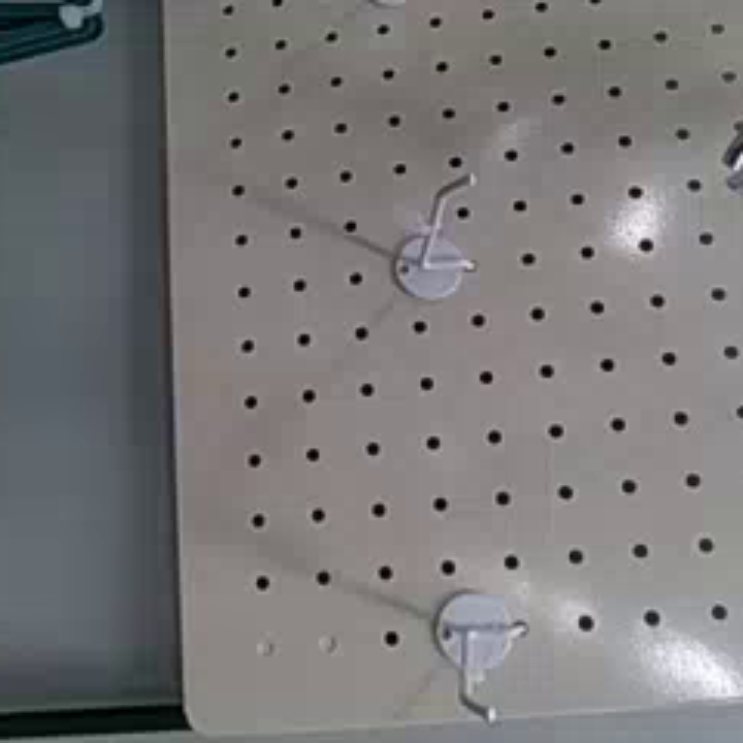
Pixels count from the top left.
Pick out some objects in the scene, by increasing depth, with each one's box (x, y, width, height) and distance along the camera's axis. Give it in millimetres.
white hook: [437, 594, 92, 130], 297 mm
white hook: [396, 173, 81, 127], 332 mm

